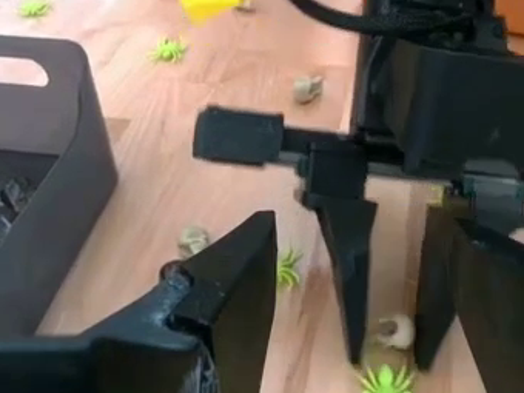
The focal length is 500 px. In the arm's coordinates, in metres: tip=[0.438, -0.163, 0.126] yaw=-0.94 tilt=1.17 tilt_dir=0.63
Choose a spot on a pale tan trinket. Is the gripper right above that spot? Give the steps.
Pale tan trinket: pixel (392, 330)
Spot straight below the gripper: below the image
Gap right in the image: about 0.028 m
Gap up in the image: about 0.043 m
Image right, in the arm's axes = (cos(yaw), sin(yaw)) = (cos(-0.94), sin(-0.94)) = (0.590, -0.808)
Image up, in the arm's axes = (-sin(yaw), cos(yaw)) = (0.808, 0.590)
Move = gap right * image right + gap up * image up = 0.028 * (0.590, -0.808) + 0.043 * (0.808, 0.590) = (0.051, 0.003) m
Target = tip + move = (0.438, -0.163) + (0.051, 0.003) = (0.489, -0.160) m
Distance to move = sqrt(0.051^2 + 0.003^2) = 0.051 m
Lined up (within 0.02 m)? 0.051 >= 0.02, so no
